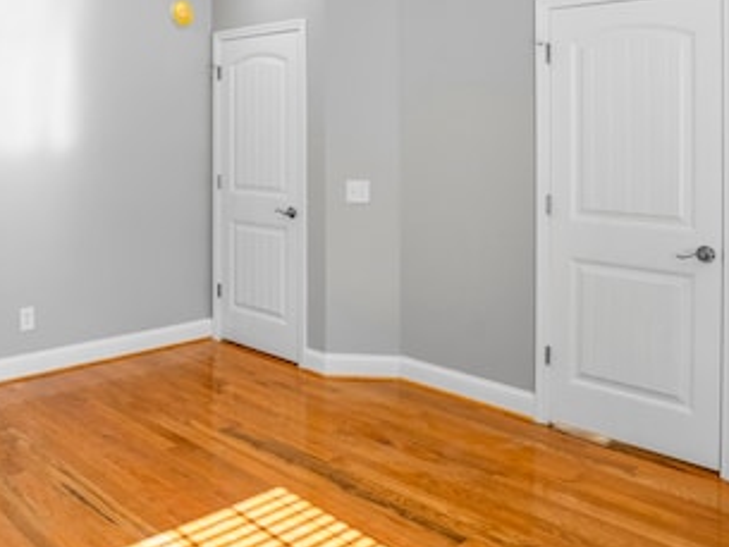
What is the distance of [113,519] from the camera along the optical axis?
9.49ft

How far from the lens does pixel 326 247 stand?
4737mm

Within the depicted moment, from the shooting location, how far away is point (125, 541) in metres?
2.75

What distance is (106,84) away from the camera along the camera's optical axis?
4675mm

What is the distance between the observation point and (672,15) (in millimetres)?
3637

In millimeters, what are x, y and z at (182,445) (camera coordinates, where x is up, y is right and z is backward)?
(-796, -847, -3632)

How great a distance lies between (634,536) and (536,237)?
1.54m

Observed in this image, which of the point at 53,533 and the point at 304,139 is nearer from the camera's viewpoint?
the point at 53,533

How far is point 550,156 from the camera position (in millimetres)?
4080

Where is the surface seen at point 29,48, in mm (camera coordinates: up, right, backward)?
(1299, -1923, -4244)

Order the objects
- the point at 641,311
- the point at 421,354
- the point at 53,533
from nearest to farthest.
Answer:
the point at 53,533
the point at 641,311
the point at 421,354

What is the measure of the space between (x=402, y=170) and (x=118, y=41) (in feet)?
6.37

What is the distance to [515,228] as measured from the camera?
4.25 m

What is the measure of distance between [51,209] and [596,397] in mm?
3110

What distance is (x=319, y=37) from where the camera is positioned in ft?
15.1

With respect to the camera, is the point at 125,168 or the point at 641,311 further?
the point at 125,168

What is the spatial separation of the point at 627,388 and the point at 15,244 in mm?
3283

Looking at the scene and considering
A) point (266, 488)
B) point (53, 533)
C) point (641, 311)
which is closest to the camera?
point (53, 533)

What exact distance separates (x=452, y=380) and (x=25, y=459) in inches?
91.3

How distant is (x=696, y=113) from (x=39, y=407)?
340 centimetres

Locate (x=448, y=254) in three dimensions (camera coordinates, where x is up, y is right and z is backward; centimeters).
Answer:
(11, 44, -452)

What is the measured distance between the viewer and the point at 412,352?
4750mm

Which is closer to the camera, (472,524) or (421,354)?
(472,524)
